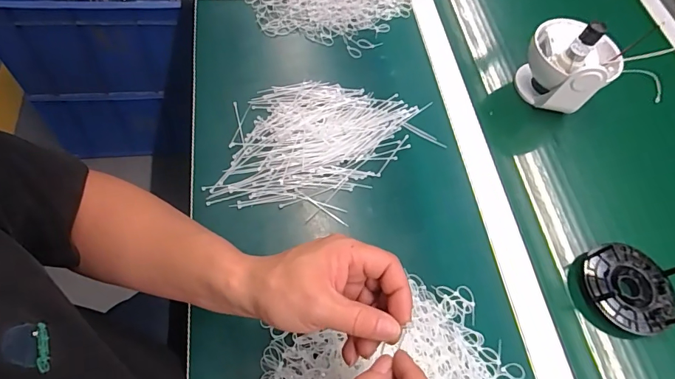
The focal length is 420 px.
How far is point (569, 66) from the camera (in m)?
0.528
